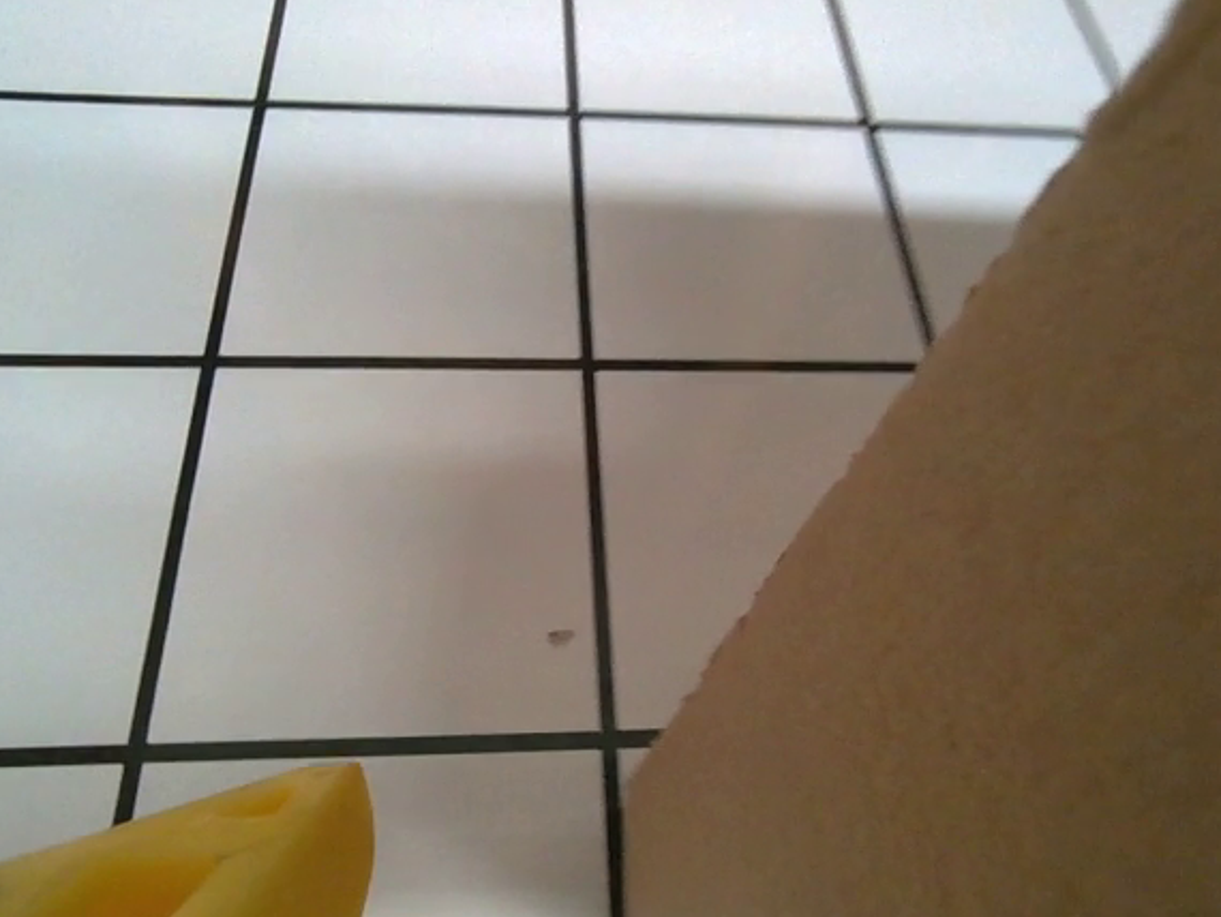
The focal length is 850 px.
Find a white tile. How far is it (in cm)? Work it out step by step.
Pixel: (408, 234)
Endpoints: (244, 231), (572, 237)
Apparent size = sqrt((572 - 244)^2 + (237 - 231)^2) = 328 px
Physical size: about 9.5 cm
Distance from the camera = focal length * physical size / apparent size = 850 * 9.5 / 328 = 24.6 cm
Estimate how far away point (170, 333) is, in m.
0.225
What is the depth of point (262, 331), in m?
0.227
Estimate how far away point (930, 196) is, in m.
0.272
